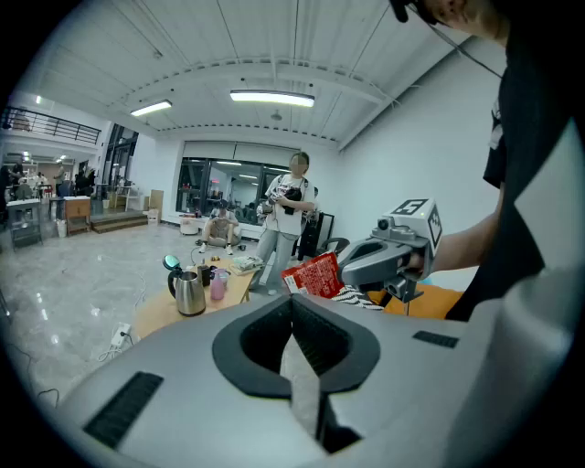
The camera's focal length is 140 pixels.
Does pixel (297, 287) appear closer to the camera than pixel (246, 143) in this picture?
yes
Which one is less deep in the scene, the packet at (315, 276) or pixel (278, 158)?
packet at (315, 276)
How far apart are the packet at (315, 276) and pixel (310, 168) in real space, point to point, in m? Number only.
3.60
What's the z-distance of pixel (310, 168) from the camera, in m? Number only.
3.32
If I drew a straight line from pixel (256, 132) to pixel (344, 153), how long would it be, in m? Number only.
2.33
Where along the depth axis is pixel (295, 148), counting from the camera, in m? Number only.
3.30
